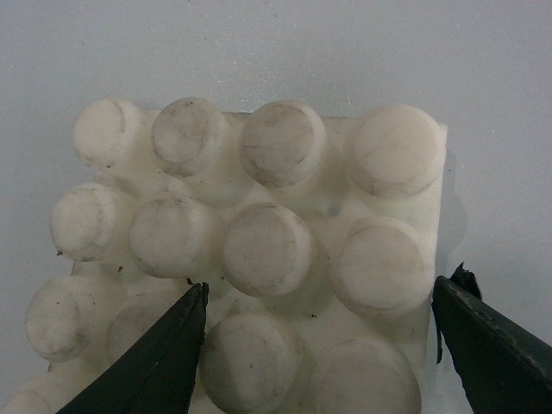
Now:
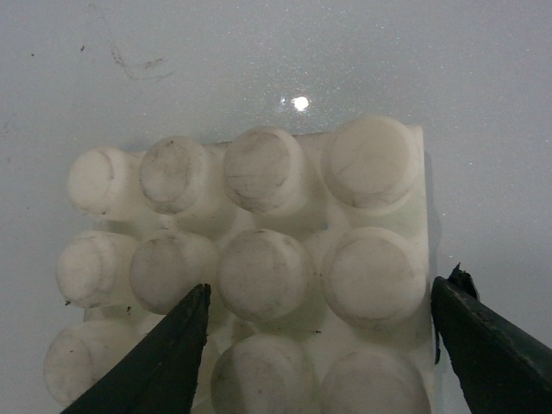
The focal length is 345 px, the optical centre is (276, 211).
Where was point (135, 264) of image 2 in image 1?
moved
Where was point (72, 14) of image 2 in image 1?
out of view
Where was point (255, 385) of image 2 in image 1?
moved
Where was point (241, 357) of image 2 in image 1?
moved
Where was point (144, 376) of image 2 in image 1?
on the gripper
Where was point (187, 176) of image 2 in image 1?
moved
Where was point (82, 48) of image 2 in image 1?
out of view
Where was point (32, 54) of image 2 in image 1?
out of view
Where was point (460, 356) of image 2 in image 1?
on the gripper
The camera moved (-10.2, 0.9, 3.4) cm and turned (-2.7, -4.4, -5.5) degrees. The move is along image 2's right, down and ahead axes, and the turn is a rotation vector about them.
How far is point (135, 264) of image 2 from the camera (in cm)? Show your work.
In image 1: it moved, so can't triangulate
Depth by eye ≈ 11.2 cm
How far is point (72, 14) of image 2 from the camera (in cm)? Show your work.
In image 1: out of view, so can't triangulate
Depth by eye ≈ 18.8 cm
